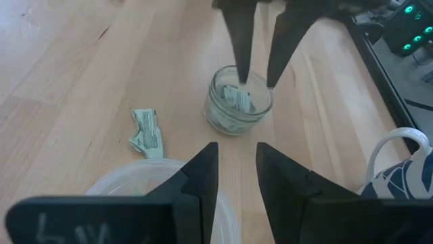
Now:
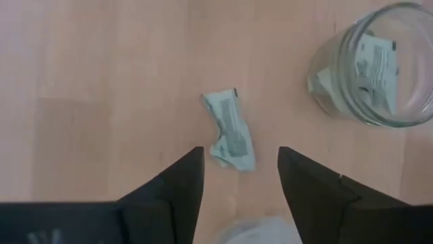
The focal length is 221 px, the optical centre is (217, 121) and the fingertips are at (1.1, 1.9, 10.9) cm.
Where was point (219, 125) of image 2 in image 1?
[139, 125]
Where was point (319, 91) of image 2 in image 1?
[212, 118]
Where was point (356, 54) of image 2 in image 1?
[225, 93]
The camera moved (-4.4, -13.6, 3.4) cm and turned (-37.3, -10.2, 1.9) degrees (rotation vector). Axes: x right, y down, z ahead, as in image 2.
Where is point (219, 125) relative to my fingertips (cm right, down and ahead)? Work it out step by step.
Match in image 1: (139, 125)
Lens distortion: small
Without the rotation = (139, 125) rotated by (37.3, 10.2, -1.9) degrees = (167, -34)
Disparity in y = -34 - 125 = -159 px
Pixels from centre = -34 - 121 = -155 px
Depth = (focal length * move down - pixels from centre * move ahead) / disparity = (221 * (-13.6) - (-155) * 3.4) / (-159) = (-3005.6 - (-527)) / (-159) = -2478.6 / (-159) = 15.6 cm
Right of the camera = (x - centre x) * depth / focal length = (219 - 217) * 15.6 / 221 = 0.1 cm
Down from the camera = (y - centre y) * depth / focal length = (125 - 121) * 15.6 / 221 = 0.3 cm
From the fingertips = (right, down, depth) - fingertips = (0.1, 0.3, 15.6) - (1.1, 1.9, 10.9) = (-1.0, -1.6, 4.7) cm
Would closing now pinch that exact spot? no
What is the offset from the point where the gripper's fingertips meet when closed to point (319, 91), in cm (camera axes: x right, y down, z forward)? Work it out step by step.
Match in image 1: (212, 118)
Lens distortion: small
Without the rotation = (212, 118) rotated by (37.3, 10.2, -1.9) degrees = (254, -55)
Disparity in y = -55 - 91 = -146 px
Pixels from centre = -55 - 121 = -176 px
Depth = (focal length * move down - pixels from centre * move ahead) / disparity = (221 * (-13.6) - (-176) * 3.4) / (-146) = (-3005.6 - (-598.4)) / (-146) = -2407.2 / (-146) = 16.5 cm
Right of the camera = (x - centre x) * depth / focal length = (319 - 217) * 16.5 / 221 = 7.6 cm
Down from the camera = (y - centre y) * depth / focal length = (91 - 121) * 16.5 / 221 = -2.2 cm
From the fingertips = (right, down, depth) - fingertips = (7.6, -2.2, 16.5) - (1.1, 1.9, 10.9) = (6.5, -4.1, 5.6) cm
Would closing now pinch that exact spot? no
